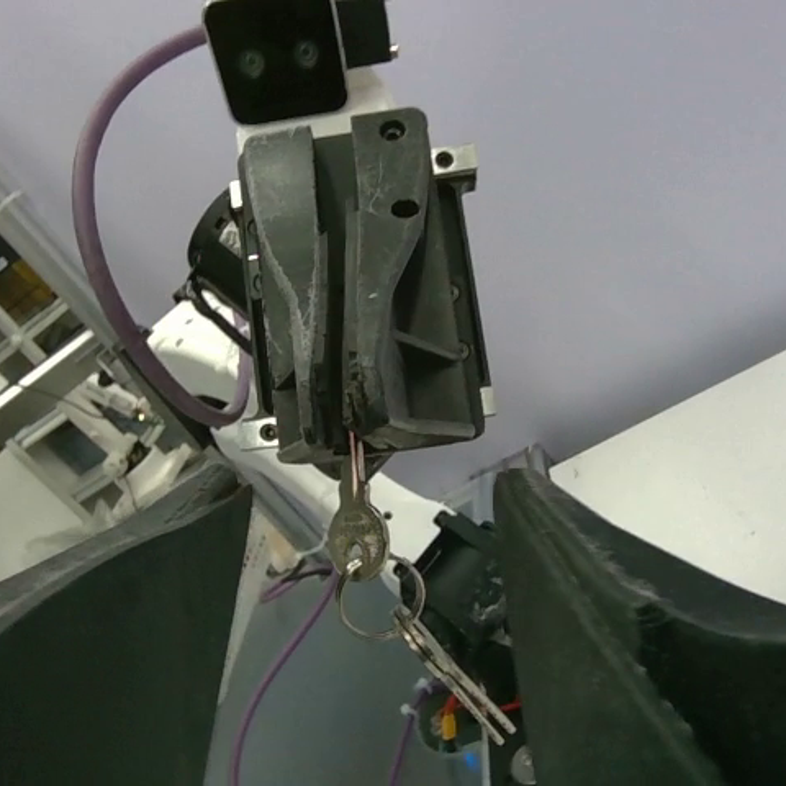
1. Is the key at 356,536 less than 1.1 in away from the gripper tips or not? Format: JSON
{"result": true}
